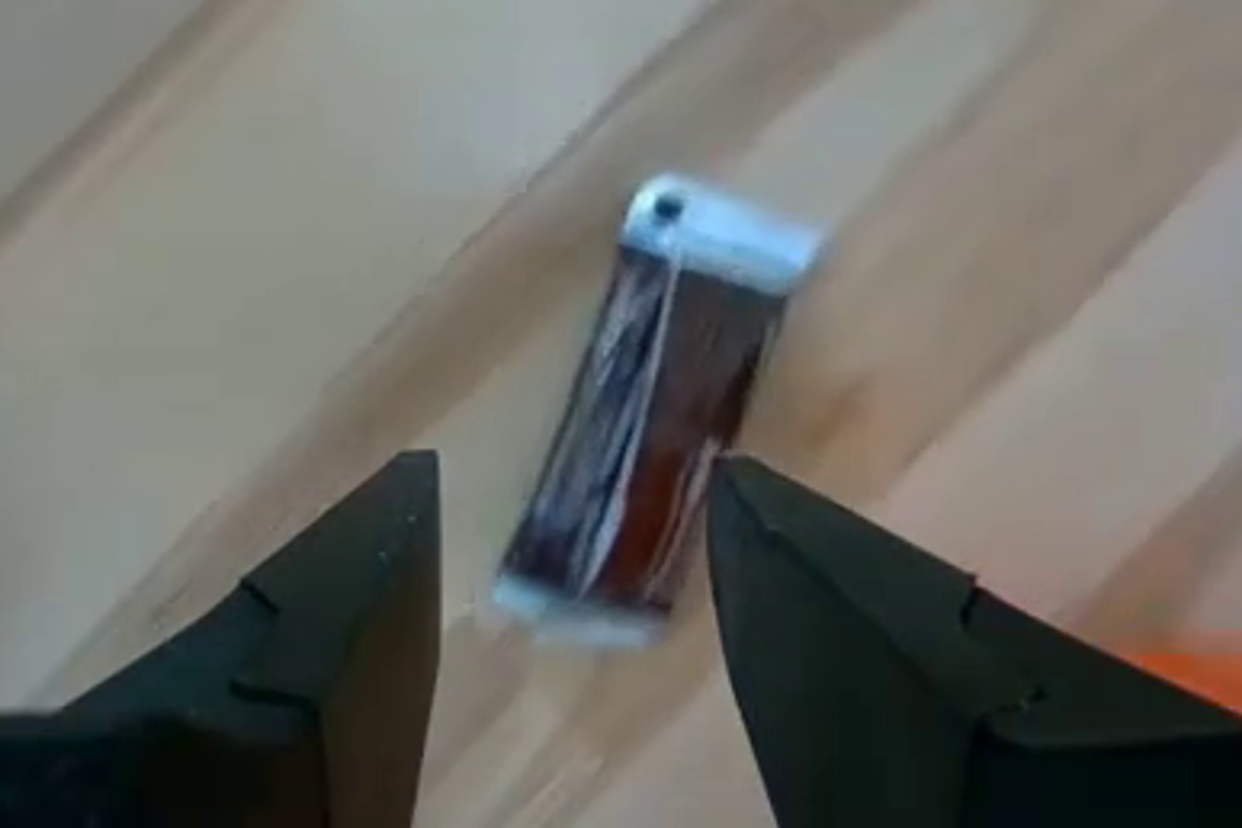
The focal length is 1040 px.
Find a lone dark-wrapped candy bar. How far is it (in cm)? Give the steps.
Pixel: (653, 438)
Edges: (556, 633), (737, 197)
Span in pixels = √((737 - 556)² + (633 - 197)²) = 472 px
True span ≈ 7.9 cm
Depth = focal length × true span / span in pixels = 1040 × 7.9 / 472 = 17.4 cm
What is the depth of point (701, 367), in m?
0.17
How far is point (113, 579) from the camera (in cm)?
17.2
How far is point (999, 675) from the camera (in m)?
0.06
